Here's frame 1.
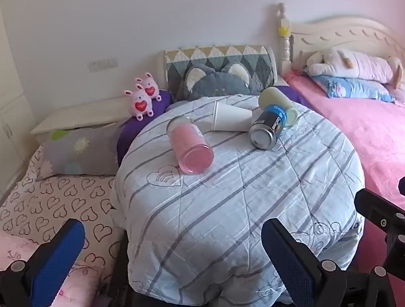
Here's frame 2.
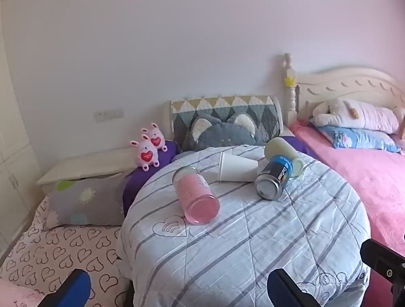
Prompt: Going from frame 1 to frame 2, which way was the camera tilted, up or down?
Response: Up.

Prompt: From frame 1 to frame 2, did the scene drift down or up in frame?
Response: Down.

